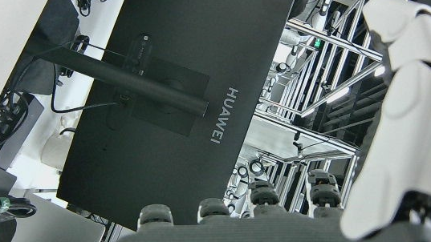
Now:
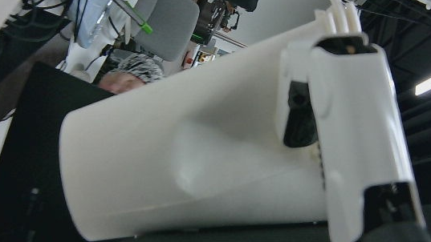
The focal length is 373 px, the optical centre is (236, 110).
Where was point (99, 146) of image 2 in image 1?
out of view
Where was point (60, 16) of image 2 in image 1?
out of view
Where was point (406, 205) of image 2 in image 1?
on the gripper
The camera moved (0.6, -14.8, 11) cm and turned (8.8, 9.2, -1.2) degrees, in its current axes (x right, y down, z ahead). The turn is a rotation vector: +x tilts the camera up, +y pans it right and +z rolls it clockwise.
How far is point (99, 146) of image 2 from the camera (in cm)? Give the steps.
Match in image 1: out of view, so can't triangulate
Estimated depth: about 19.3 cm
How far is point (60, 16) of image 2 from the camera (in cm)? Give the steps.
Match in image 1: out of view, so can't triangulate
Estimated depth: about 64.1 cm
